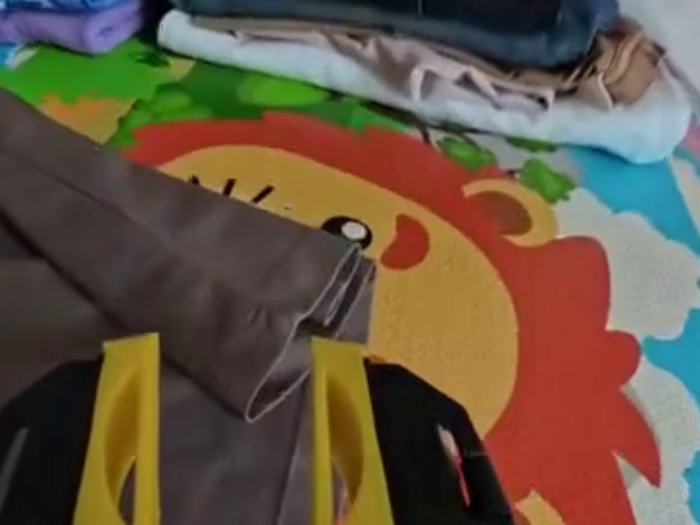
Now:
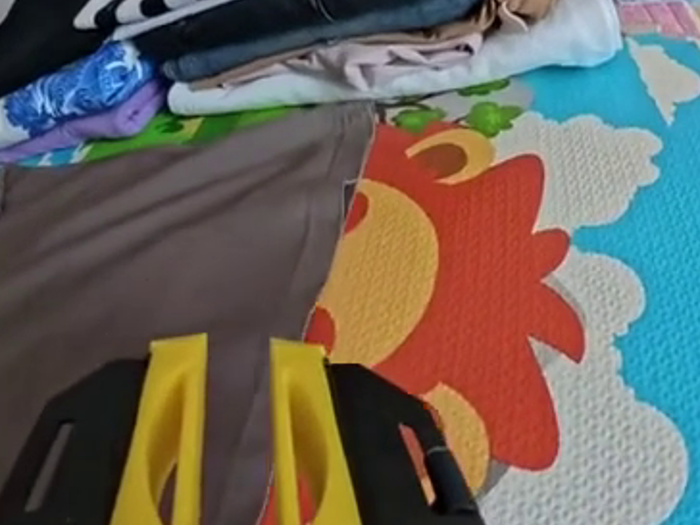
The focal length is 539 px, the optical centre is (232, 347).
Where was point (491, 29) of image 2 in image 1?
[568, 91]
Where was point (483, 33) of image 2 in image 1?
[559, 92]
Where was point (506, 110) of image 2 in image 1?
[560, 178]
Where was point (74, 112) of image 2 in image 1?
[37, 1]
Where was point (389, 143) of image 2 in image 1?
[435, 169]
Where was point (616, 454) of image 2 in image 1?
out of view
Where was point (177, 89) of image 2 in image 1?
[174, 18]
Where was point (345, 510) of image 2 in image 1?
moved
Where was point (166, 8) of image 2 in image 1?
out of view
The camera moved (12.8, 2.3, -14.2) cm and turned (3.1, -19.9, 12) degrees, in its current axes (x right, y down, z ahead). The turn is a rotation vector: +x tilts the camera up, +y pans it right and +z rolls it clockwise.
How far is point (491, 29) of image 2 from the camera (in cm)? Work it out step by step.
Same point in image 1: (568, 91)
Lens distortion: too large to triangulate
Estimated depth ≈ 45.3 cm
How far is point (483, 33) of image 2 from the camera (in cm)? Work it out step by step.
Same point in image 1: (559, 92)
Lens distortion: too large to triangulate
Estimated depth ≈ 46.0 cm
